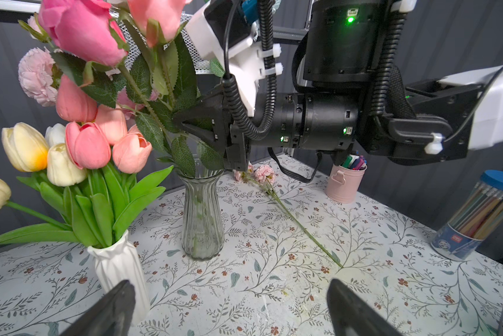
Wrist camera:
Which side of the white vase is its far side from the gripper, right or left, as the camera sees it?
Answer:
left
Should a centred tool travel away from or towards the left side of the frame to grab the white vase?
Answer:
towards
